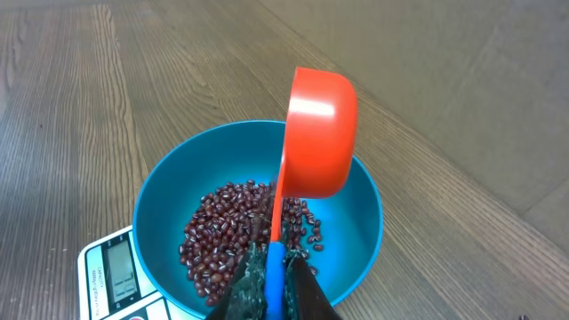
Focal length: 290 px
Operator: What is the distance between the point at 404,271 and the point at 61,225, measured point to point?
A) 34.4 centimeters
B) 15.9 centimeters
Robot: A
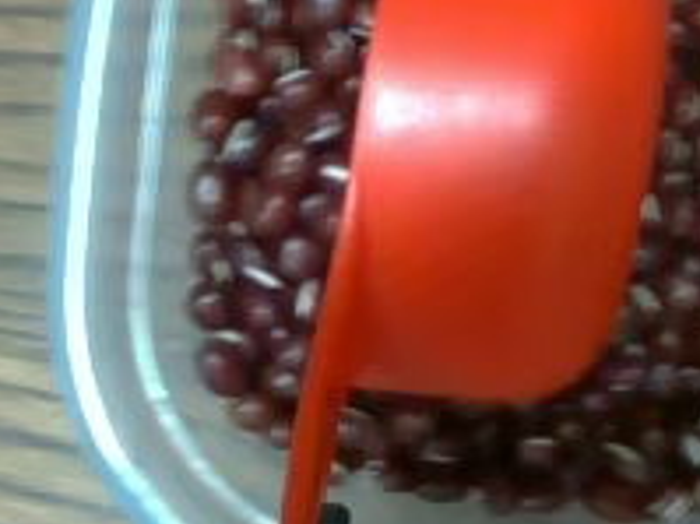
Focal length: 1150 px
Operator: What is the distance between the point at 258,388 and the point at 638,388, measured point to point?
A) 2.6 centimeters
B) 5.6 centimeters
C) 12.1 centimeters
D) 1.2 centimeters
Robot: B
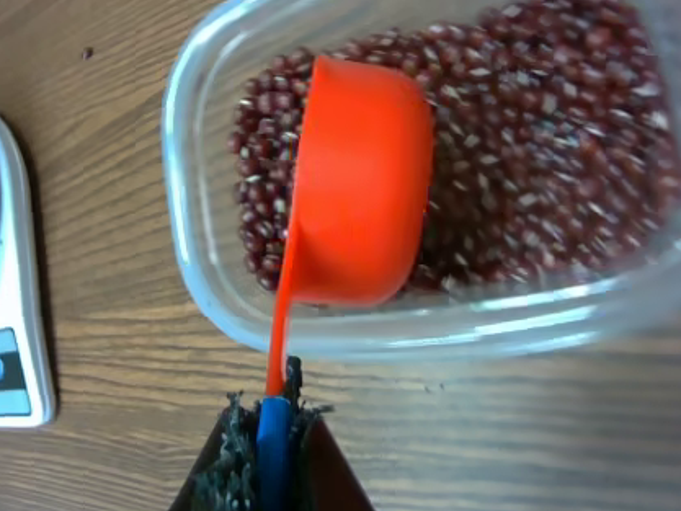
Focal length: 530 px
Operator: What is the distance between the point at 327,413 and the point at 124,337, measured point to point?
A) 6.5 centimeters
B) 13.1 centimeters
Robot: B
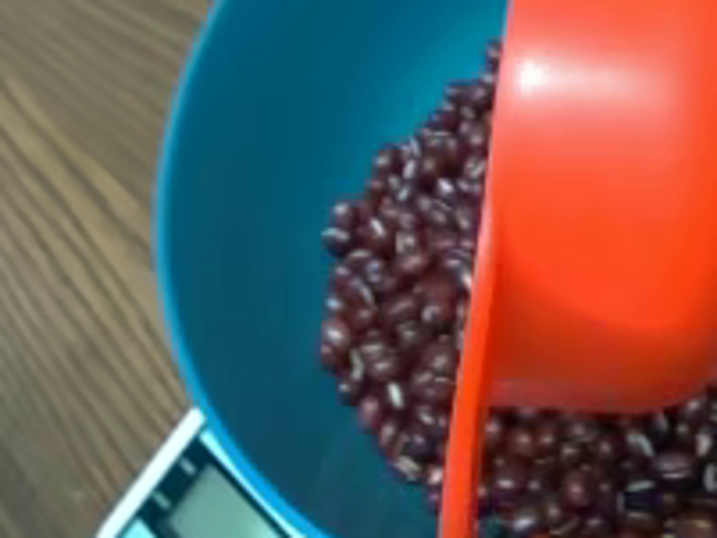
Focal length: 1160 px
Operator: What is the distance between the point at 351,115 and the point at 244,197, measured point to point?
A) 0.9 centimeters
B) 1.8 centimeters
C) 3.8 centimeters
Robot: C
